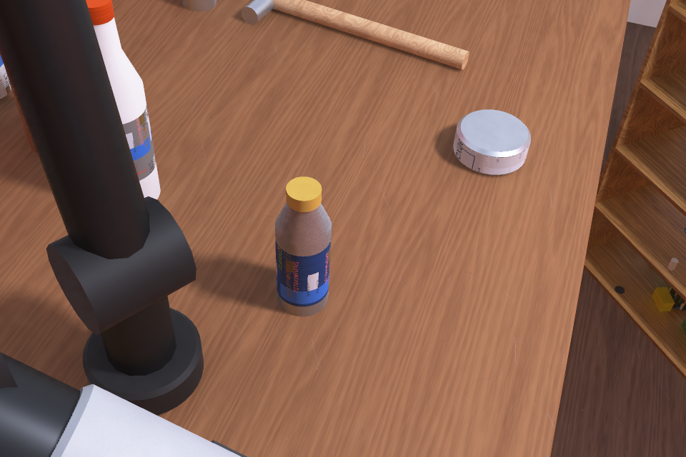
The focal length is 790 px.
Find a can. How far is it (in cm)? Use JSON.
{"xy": [491, 142], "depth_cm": 88.5}
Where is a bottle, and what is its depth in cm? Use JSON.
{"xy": [303, 249], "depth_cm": 67.9}
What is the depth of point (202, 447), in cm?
32.4
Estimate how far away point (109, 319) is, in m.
0.564
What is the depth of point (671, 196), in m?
1.737
